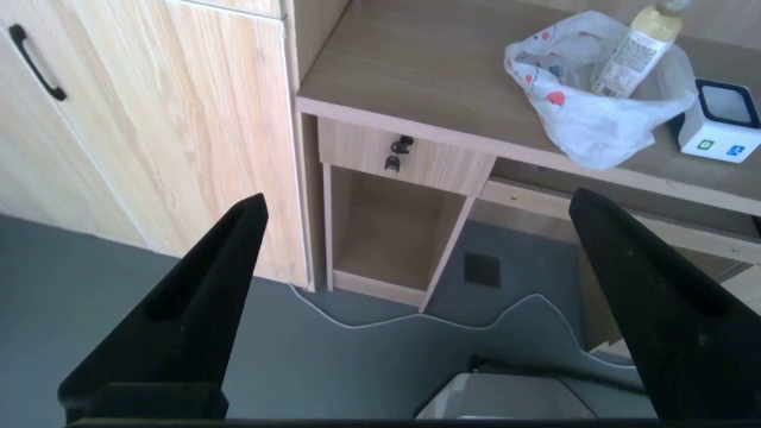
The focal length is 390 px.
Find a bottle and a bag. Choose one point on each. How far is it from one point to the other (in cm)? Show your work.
Bottle: pixel (646, 43), depth: about 57.1 cm
Bag: pixel (598, 126), depth: about 52.9 cm
Offset in the image plane: about 16.9 cm
Depth offset = 57.1 - 52.9 = 4.2 cm
Total distance = sqrt(offset in the image plane^2 + depth offset^2) = sqrt(16.9^2 + 4.2^2) = 17.4 cm
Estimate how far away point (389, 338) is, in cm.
108.9
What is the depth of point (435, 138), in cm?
59.1
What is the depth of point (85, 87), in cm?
64.8
